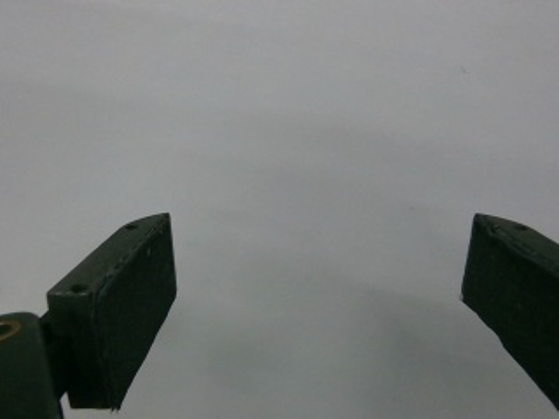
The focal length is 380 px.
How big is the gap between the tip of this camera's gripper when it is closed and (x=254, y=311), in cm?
3.3

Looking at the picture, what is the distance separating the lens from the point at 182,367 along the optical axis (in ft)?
0.374

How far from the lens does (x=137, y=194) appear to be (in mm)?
146

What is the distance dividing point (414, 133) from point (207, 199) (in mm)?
94

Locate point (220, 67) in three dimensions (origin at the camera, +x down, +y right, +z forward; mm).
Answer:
(-70, -28, 186)

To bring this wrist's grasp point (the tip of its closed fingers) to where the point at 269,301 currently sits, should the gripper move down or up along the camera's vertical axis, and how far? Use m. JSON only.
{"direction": "down", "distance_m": 0.022}

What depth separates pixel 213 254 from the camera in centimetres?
13.4

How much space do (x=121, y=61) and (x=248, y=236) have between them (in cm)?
11.7

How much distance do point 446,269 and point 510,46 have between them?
144 mm

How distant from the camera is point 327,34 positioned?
202mm

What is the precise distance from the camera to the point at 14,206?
0.142 meters

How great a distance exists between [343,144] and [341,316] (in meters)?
0.074

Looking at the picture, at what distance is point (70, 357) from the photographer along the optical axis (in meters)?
0.064

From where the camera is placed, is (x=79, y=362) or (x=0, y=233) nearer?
(x=79, y=362)

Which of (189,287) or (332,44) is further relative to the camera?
(332,44)

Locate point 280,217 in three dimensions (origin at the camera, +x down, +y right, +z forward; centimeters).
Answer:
(0.3, 0.0, 14.2)

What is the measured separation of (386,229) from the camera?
0.460 feet

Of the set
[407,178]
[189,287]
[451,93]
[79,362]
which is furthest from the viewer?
[451,93]

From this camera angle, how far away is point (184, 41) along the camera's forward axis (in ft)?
0.643

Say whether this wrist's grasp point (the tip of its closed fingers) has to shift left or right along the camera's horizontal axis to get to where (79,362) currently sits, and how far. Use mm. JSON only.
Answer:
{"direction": "left", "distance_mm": 45}

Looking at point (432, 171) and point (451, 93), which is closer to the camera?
point (432, 171)

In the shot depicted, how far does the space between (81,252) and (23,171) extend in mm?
47

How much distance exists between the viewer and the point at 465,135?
16.6 centimetres

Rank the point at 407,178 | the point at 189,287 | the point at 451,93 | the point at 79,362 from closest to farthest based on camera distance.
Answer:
1. the point at 79,362
2. the point at 189,287
3. the point at 407,178
4. the point at 451,93

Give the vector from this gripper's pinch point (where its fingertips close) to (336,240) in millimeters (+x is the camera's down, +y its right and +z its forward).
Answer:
(3, 9, 25)

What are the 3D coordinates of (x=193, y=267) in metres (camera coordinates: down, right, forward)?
(0.020, -0.030, 0.131)

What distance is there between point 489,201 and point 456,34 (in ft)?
0.361
